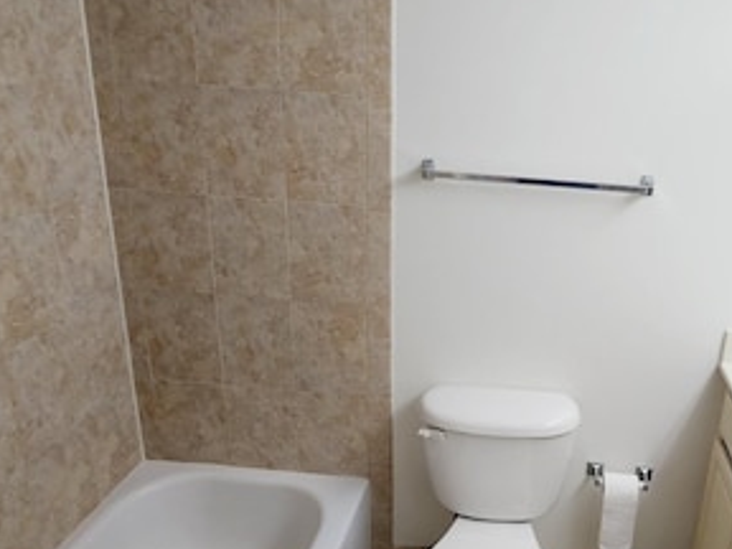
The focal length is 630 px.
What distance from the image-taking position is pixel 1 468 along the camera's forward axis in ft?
5.71

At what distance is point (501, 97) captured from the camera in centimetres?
162

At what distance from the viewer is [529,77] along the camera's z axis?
1.58 m

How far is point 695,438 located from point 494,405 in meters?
0.63

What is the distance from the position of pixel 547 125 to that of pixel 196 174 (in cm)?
97

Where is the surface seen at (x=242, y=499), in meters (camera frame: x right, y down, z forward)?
(-0.35, 0.70, 2.15)

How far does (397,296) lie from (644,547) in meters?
1.14

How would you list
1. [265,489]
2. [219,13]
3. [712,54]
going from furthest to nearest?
[265,489] > [219,13] > [712,54]

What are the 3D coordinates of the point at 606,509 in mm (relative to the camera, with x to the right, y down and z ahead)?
(710, 696, 1765)

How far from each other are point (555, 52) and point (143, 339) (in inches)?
57.5

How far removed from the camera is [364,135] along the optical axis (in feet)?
5.70

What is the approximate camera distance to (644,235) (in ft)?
5.28

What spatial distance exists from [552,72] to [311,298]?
3.05 feet

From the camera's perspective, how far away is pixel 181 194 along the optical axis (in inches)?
76.0

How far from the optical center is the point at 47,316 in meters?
1.83

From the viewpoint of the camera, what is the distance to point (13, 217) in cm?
172

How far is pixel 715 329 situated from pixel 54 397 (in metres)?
1.77

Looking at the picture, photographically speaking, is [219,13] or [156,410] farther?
[156,410]

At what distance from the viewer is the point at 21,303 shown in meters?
1.75

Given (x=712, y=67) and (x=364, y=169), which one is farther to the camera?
(x=364, y=169)

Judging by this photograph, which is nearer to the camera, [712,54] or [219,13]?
[712,54]

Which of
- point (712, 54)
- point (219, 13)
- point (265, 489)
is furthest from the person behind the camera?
point (265, 489)

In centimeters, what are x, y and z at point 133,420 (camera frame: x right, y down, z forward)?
(-67, 45, 220)
